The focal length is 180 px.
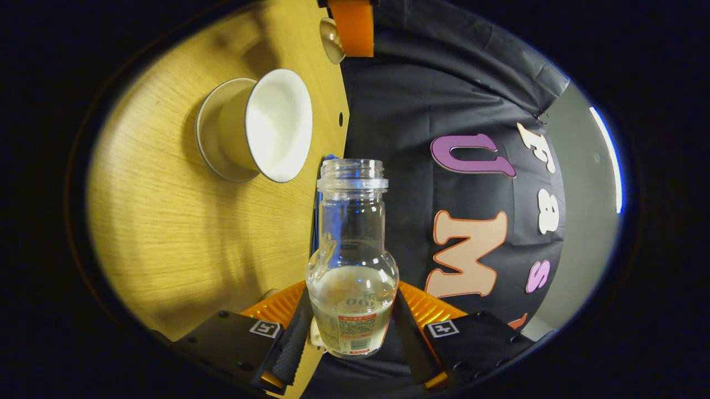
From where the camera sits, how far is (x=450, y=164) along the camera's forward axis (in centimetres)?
58.0

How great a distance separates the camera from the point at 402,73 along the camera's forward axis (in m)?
0.672

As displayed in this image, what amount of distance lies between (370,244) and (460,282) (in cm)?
60.0

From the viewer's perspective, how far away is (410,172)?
0.599 m

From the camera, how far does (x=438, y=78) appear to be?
0.641 m

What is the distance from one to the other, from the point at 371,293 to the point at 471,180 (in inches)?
25.72

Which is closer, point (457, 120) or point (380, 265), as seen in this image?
point (380, 265)

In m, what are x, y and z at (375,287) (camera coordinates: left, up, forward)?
(-0.012, -0.052, 0.087)

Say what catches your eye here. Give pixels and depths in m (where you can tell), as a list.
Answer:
- teacup (271, 124)
- bottle (351, 249): 0.091 m

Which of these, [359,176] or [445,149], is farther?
[445,149]

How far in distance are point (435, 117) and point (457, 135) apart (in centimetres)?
13.1

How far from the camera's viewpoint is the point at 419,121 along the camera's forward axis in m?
0.632

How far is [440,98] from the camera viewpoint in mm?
636

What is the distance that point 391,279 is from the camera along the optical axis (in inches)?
3.78

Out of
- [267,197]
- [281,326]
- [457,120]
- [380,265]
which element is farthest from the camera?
[457,120]

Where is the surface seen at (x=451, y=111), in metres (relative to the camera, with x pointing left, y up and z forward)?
(-0.444, 0.485, 0.622)

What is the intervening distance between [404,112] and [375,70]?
0.384m

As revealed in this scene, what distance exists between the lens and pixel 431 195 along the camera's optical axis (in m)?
0.569
